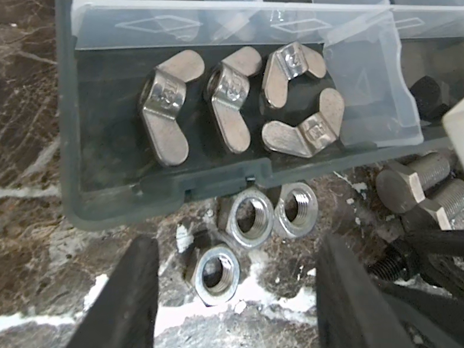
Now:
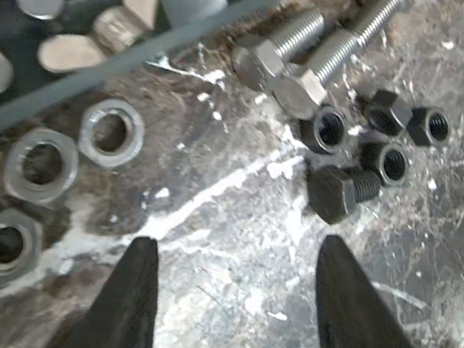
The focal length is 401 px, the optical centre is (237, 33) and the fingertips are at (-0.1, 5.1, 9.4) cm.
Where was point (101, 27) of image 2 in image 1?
[308, 126]
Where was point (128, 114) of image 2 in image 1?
[309, 198]
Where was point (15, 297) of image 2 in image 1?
[205, 319]
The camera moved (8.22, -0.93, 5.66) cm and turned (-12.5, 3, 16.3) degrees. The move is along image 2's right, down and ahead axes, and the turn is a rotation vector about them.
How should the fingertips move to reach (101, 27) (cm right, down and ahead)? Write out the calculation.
In image 1: (308, 126)
Lens distortion: small
Without the rotation = (308, 126) rotated by (12.5, -3, -16.3) degrees = (296, 18)
Shift in x = 296 - 101 = 195 px
Pixels from centre = 296 - 237 = 59 px
Depth = (focal length * move right - pixels from centre * move ahead) / shift = (401 * 8.22 - 59 * 5.66) / 195 = (3296.22 - 333.94) / 195 = 2962.28 / 195 = 15.2 cm
Right of the camera = (x - centre x) * depth / focal length = (101 - 237) * 15.2 / 401 = -5.2 cm
Down from the camera = (y - centre y) * depth / focal length = (27 - 33) * 15.2 / 401 = -0.2 cm
From the fingertips = (right, down, depth) - fingertips = (-5.2, -0.2, 15.2) - (-0.1, 5.1, 9.4) = (-5.1, -5.3, 5.8) cm
Between the fingers? no
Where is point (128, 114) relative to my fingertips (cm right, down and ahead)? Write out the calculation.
In image 1: (309, 198)
Lens distortion: small
Without the rotation = (309, 198) rotated by (12.5, -3, -16.3) degrees = (313, 81)
Shift in x = 313 - 128 = 185 px
Pixels from centre = 313 - 237 = 76 px
Depth = (focal length * move right - pixels from centre * move ahead) / shift = (401 * 8.22 - 76 * 5.66) / 185 = (3296.22 - 430.16) / 185 = 2866.06 / 185 = 15.5 cm
Right of the camera ≈ -4.2 cm
Down from the camera ≈ 2.9 cm
From the fingertips = (right, down, depth) - fingertips = (-4.2, 2.9, 15.5) - (-0.1, 5.1, 9.4) = (-4.1, -2.2, 6.1) cm
Between the fingers? no
